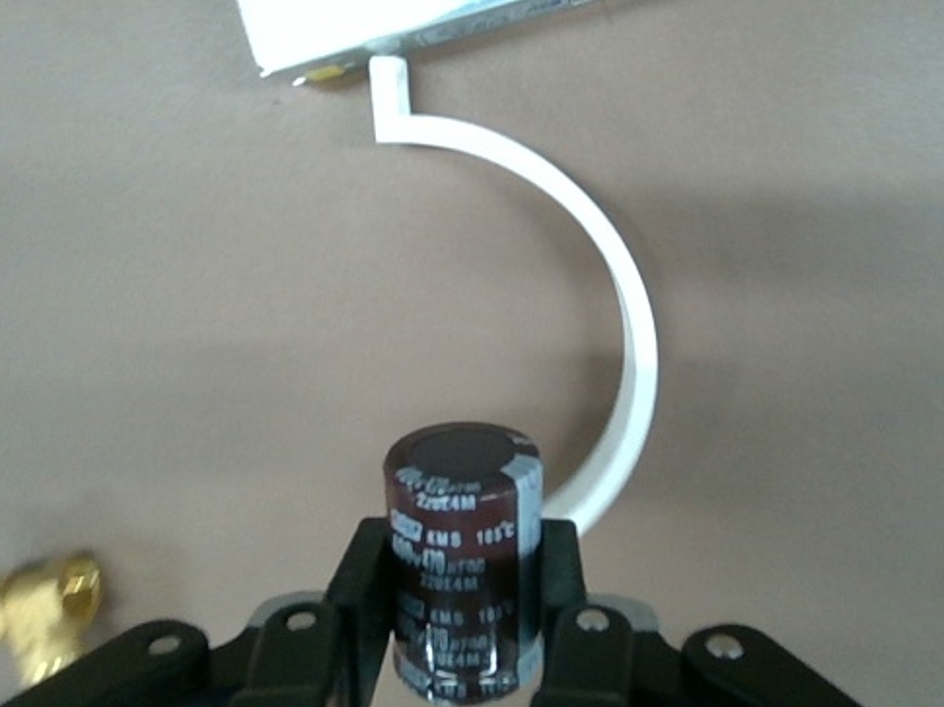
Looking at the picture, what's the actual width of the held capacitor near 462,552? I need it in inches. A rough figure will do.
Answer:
About 1 in
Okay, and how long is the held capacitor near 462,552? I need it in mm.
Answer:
About 51 mm
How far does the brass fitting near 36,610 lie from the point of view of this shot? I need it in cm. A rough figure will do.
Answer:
About 27 cm
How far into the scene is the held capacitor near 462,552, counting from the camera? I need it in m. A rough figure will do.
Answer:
About 0.13 m
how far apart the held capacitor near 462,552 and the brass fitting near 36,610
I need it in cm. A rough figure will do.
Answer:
About 22 cm
